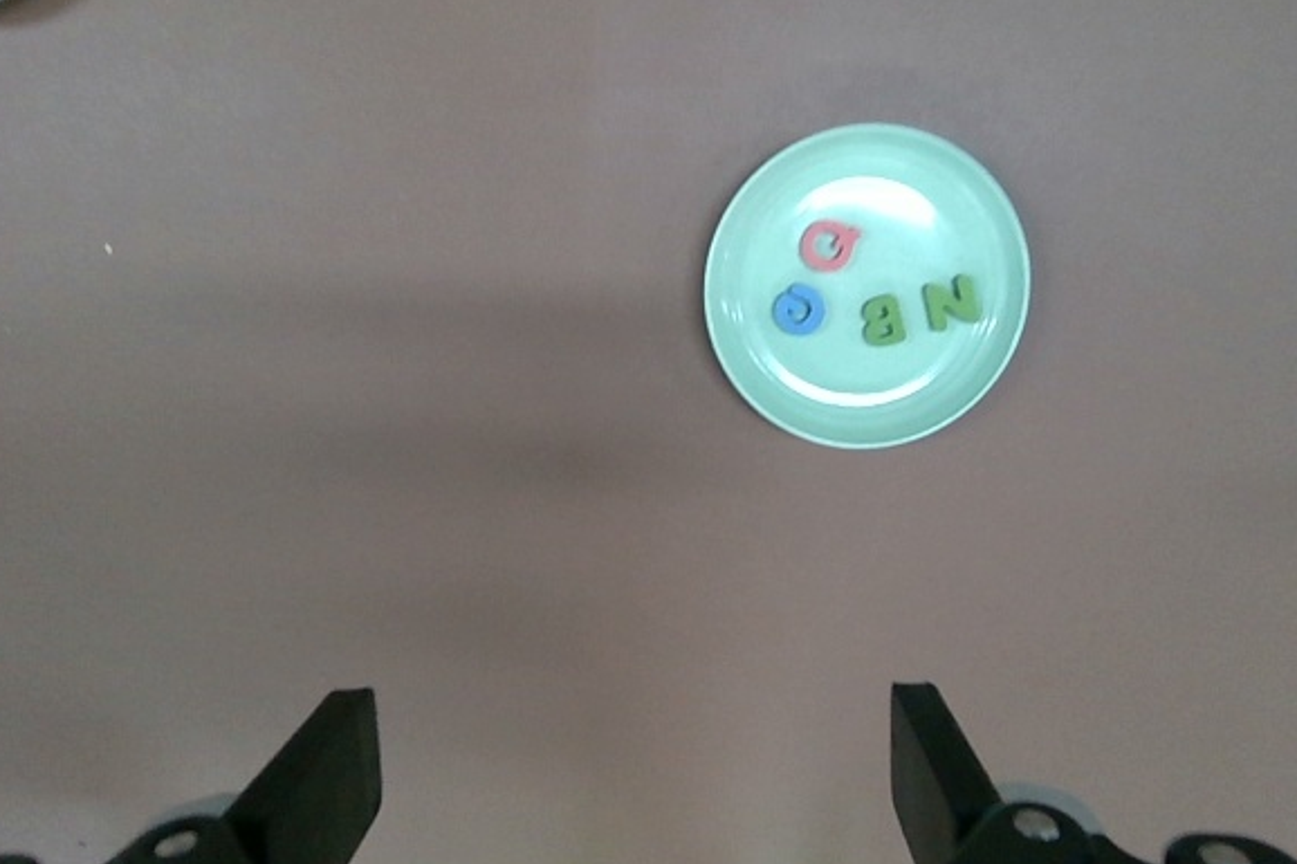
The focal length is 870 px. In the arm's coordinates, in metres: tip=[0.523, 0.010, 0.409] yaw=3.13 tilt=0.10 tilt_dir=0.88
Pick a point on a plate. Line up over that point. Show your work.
Plate: at (869, 263)
Where the gripper would land: (708, 353)
Error right in the image: about 0.102 m
Error up in the image: about 0.057 m
Image right, in the arm's axes = (cos(yaw), sin(yaw)) = (cos(3.13), sin(3.13)) = (-1.000, 0.012)
Image up, in the arm's axes = (-sin(yaw), cos(yaw)) = (-0.012, -1.000)
Move = error right * image right + error up * image up = 0.102 * (-1.000, 0.012) + 0.057 * (-0.012, -1.000) = (-0.103, -0.056) m
Goal = tip + move = (0.523, 0.010) + (-0.103, -0.056) = (0.420, -0.046) m
Length of the move = sqrt((-0.103)^2 + (-0.056)^2) = 0.117 m
Lined up before the move (within 0.02 m)? 0.117 >= 0.02, so no
